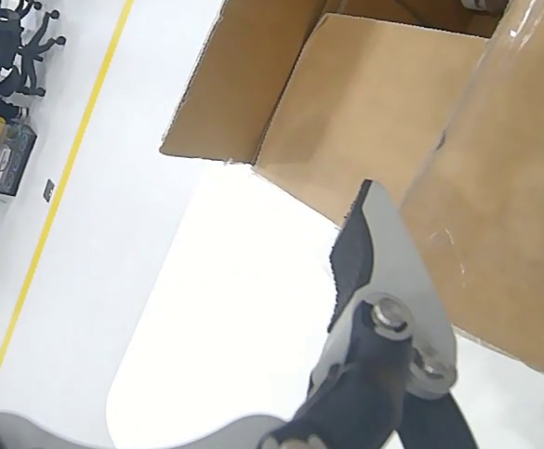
The point at (318, 38) sits 0.30 metres from the camera.
The point at (64, 300) sits 2.02 metres from the camera.
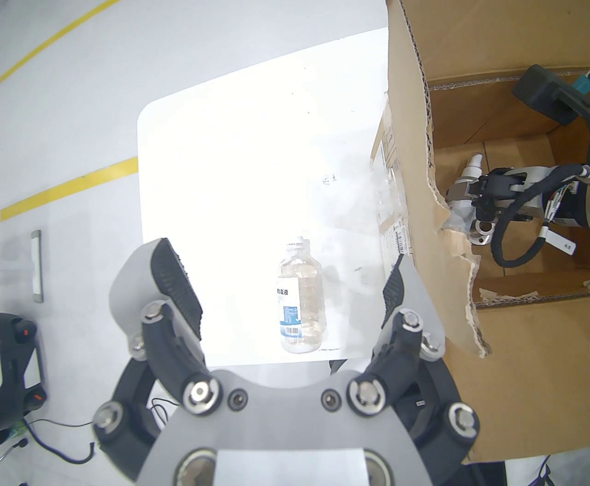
The point at (247, 161) sits 0.44 metres from the camera.
The point at (455, 101) sits 0.25 metres from the camera.
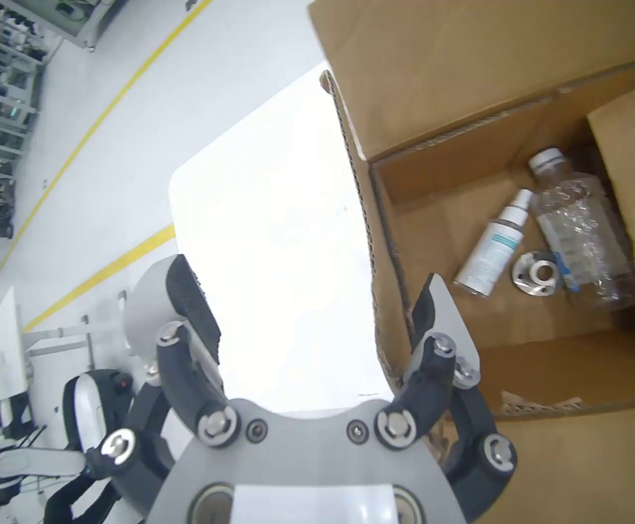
The point at (472, 194) sits 0.31 metres from the camera.
The white spray bottle at pixel (492, 248) sits 0.27 metres from the camera.
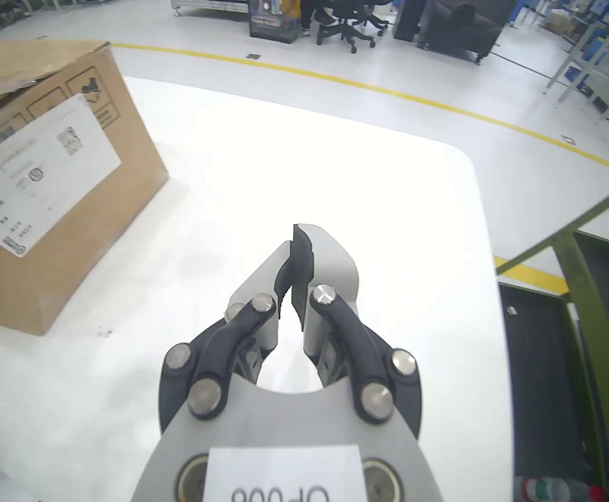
The white label at pixel (49, 171) sits 0.18 metres from the camera.
The point at (525, 434) sits 0.56 metres from the camera.
